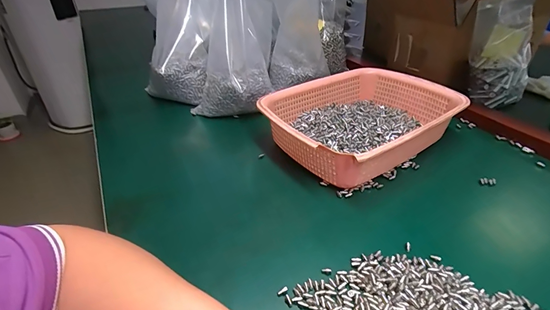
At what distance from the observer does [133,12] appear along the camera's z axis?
143.6 centimetres

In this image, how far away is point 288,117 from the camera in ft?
1.76

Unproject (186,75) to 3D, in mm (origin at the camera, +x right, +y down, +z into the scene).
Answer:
(-170, -153, 601)

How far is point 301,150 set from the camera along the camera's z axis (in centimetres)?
43.0

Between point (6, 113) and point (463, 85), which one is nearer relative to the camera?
point (463, 85)

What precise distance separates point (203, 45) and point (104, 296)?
1.601 ft

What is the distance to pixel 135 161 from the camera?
662 mm

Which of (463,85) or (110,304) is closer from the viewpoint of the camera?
(110,304)

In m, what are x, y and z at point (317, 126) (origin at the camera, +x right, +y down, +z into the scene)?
(0.069, -0.047, 0.507)

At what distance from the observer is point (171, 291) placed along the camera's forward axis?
238 millimetres

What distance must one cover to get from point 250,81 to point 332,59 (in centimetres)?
25.6

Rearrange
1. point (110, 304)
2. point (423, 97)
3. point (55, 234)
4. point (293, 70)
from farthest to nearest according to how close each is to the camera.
1. point (293, 70)
2. point (423, 97)
3. point (55, 234)
4. point (110, 304)

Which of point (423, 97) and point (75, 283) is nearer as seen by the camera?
point (75, 283)

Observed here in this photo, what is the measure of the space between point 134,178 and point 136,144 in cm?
8.8

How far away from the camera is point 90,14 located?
163.7 cm

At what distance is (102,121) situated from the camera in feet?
1.93

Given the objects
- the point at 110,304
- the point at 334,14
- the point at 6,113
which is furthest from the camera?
the point at 6,113

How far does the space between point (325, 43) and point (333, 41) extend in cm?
1.9

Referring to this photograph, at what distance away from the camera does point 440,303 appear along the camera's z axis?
274 millimetres

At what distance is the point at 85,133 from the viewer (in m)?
2.18

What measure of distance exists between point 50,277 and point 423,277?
0.32 meters

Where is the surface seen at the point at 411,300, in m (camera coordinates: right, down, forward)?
(0.122, 0.129, 0.278)

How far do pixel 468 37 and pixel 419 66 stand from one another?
11.5 centimetres
